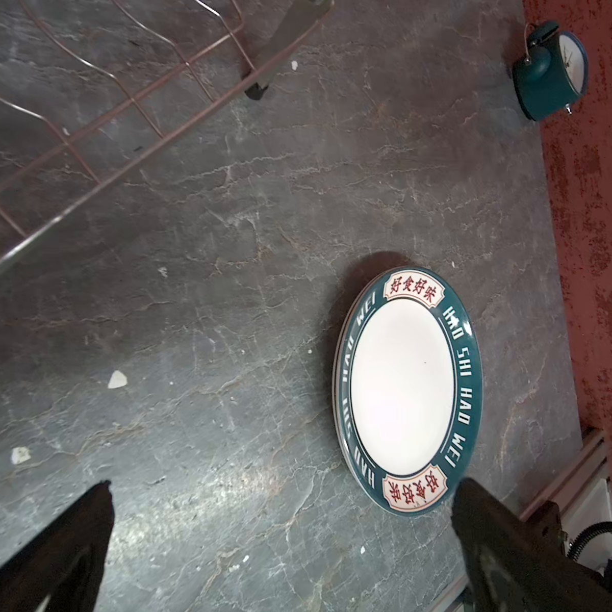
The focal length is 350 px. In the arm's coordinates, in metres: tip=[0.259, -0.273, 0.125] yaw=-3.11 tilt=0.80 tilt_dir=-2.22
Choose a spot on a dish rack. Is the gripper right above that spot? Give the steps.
Dish rack: pixel (251, 81)
Spot straight below the gripper: (166, 427)
Error right in the image ≈ 0.042 m
Error up in the image ≈ 0.201 m
Image right, in the arm's axes = (cos(yaw), sin(yaw)) = (cos(-3.11), sin(-3.11)) = (-1.000, -0.032)
Image up, in the arm's axes = (-sin(yaw), cos(yaw)) = (0.032, -1.000)
Move = error right · image right + error up · image up = 0.042 · (-1.000, -0.032) + 0.201 · (0.032, -1.000) = (-0.036, -0.202) m
Target = tip + move = (0.259, -0.273) + (-0.036, -0.202) = (0.223, -0.475) m
Distance to move = √((-0.036)² + (-0.202)²) = 0.205 m
Lined up (within 0.02 m)? 0.205 ≥ 0.02, so no
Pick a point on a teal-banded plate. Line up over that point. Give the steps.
Teal-banded plate: pixel (407, 391)
Spot straight below the gripper: (166, 427)
Error right in the image ≈ 0.198 m
Error up in the image ≈ 0.006 m
Image right, in the arm's axes = (cos(yaw), sin(yaw)) = (cos(-3.11), sin(-3.11)) = (-1.000, -0.032)
Image up, in the arm's axes = (-sin(yaw), cos(yaw)) = (0.032, -1.000)
Move = error right · image right + error up · image up = 0.198 · (-1.000, -0.032) + 0.006 · (0.032, -1.000) = (-0.198, -0.012) m
Target = tip + move = (0.259, -0.273) + (-0.198, -0.012) = (0.061, -0.285) m
Distance to move = √((-0.198)² + (-0.012)²) = 0.198 m
Lined up before moving (within 0.02 m)? 0.198 ≥ 0.02, so no
